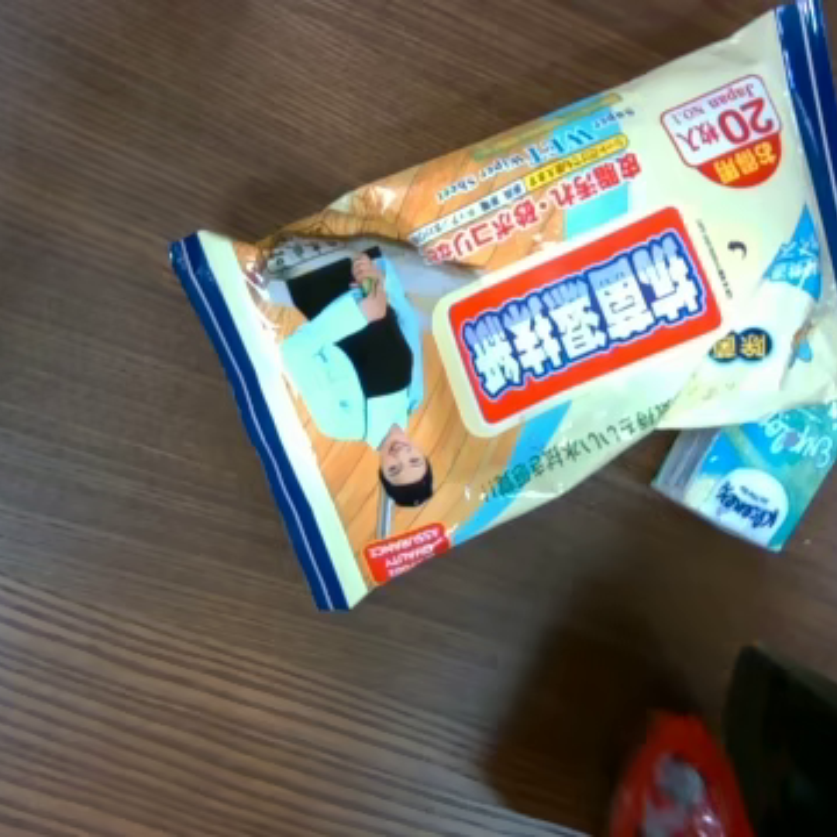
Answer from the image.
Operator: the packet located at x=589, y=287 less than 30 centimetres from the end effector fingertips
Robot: Yes
